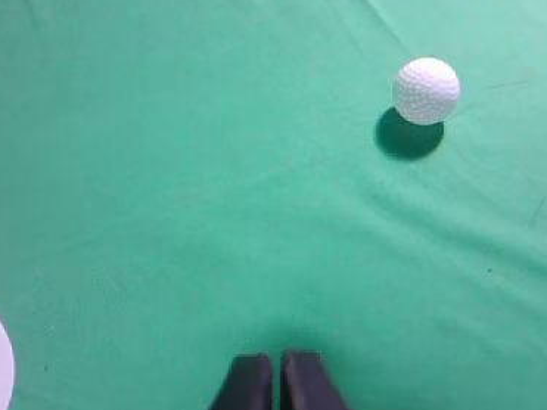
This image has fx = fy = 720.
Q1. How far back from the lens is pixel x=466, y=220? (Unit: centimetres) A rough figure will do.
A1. 42 cm.

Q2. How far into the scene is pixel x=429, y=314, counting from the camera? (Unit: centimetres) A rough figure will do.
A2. 38 cm.

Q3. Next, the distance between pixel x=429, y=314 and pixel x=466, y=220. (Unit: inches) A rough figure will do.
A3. 3 in.

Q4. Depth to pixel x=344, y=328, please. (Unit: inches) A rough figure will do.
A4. 15 in.

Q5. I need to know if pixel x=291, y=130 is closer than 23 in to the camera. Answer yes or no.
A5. Yes.

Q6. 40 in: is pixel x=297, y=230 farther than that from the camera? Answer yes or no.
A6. No.

